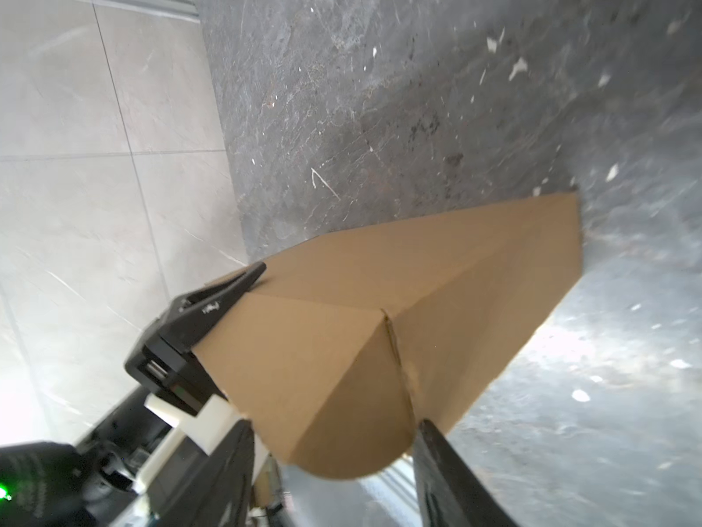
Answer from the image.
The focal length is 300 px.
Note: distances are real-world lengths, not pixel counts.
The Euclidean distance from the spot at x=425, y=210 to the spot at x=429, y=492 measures 21.9 cm.
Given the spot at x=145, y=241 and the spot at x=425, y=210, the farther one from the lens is the spot at x=145, y=241.
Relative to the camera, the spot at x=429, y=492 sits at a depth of 8.1 cm.
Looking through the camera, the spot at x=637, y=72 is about 15.5 cm away.
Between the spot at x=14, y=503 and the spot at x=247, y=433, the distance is 16.7 cm.
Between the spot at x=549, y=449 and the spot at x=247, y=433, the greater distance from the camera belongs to the spot at x=549, y=449.
